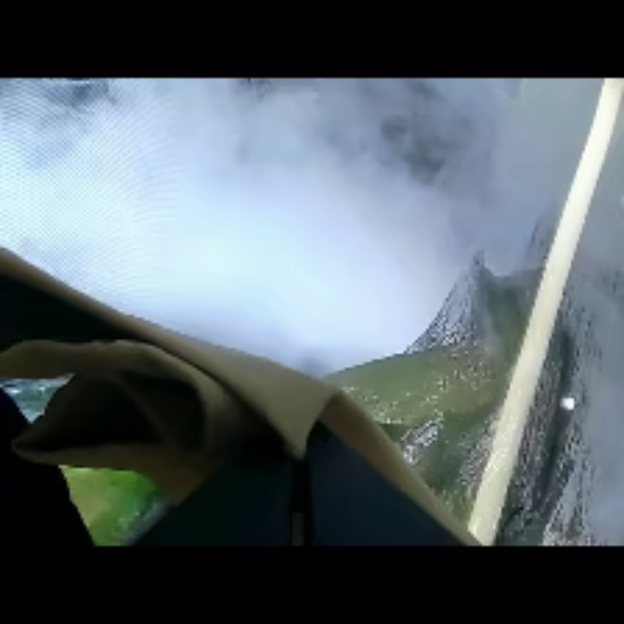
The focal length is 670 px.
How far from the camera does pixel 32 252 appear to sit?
297 millimetres

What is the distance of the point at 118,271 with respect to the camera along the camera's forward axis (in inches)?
12.31

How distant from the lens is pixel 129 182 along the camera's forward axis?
320 mm

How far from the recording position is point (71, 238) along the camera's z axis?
0.305m

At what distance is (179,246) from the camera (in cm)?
32.8

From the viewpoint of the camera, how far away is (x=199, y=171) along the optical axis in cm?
33.7
